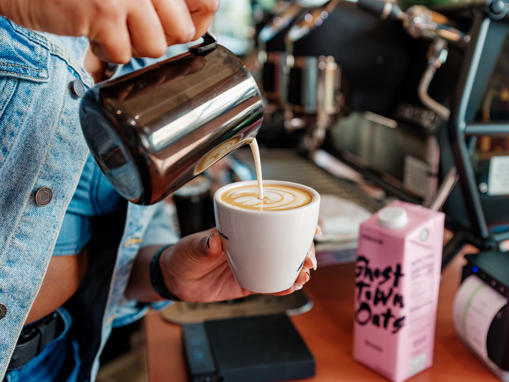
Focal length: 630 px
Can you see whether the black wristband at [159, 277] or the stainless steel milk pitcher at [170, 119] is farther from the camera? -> the black wristband
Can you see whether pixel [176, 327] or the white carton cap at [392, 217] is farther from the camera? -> pixel [176, 327]
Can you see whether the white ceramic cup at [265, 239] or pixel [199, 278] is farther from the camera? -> pixel [199, 278]
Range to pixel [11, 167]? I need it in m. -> approximately 0.54 meters
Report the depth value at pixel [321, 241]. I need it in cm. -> approximately 79 centimeters
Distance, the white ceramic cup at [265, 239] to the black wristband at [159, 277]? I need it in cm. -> approximately 20 centimeters
